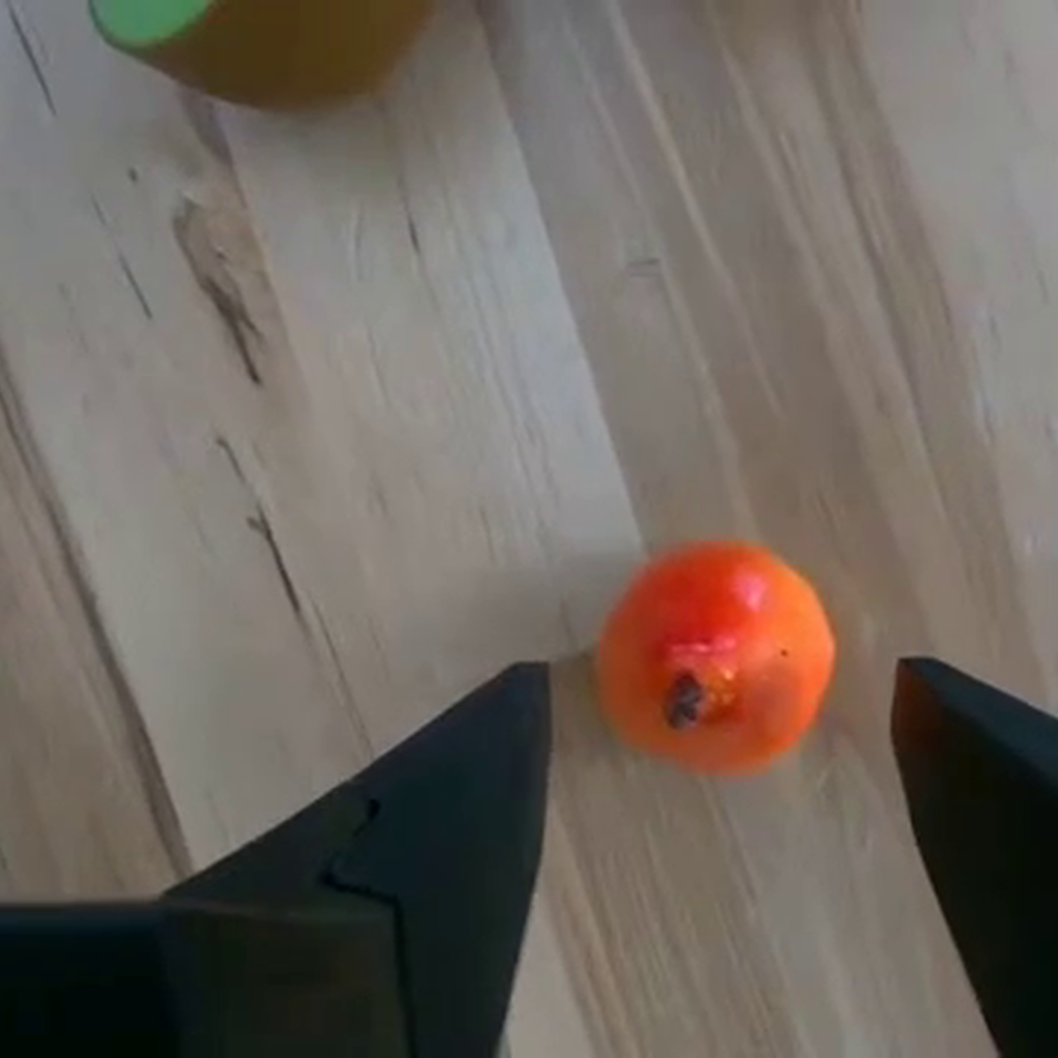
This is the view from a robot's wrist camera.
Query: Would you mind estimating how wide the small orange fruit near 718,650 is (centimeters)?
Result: 3 centimeters wide.
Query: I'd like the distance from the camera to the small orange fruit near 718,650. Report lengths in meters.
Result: Approximately 0.12 meters.
